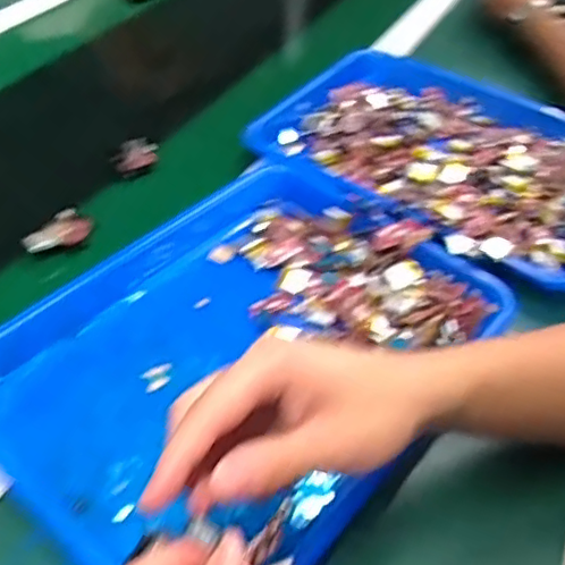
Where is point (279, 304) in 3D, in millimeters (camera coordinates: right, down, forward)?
(-2, 16, 505)

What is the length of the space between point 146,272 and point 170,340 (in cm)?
6.6

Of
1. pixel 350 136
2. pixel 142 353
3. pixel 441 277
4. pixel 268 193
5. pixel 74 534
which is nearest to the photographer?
pixel 74 534

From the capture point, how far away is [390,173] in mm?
587

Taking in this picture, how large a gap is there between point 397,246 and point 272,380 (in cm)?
24.3

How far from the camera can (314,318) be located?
500 mm

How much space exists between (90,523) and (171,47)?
3.030 feet

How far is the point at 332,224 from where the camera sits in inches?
22.03

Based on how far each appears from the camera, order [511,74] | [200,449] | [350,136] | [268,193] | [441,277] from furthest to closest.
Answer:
[511,74] > [350,136] > [268,193] > [441,277] > [200,449]

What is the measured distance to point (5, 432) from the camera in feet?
1.331

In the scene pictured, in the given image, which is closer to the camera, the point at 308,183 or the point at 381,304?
the point at 381,304

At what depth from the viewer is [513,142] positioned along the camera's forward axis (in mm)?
640

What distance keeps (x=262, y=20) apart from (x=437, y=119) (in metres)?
0.942

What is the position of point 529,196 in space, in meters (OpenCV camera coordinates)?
(0.216, -0.075, 0.587)

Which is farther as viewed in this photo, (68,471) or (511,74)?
(511,74)

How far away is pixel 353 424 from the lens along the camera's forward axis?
0.312 m

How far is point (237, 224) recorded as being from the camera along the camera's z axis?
0.568m

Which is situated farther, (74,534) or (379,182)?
(379,182)

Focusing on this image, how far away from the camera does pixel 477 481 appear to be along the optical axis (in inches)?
17.17

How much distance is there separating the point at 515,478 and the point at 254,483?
0.692 feet

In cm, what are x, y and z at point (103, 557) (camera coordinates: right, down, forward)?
(-9.3, 14.2, 36.7)

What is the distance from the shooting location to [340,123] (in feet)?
2.169
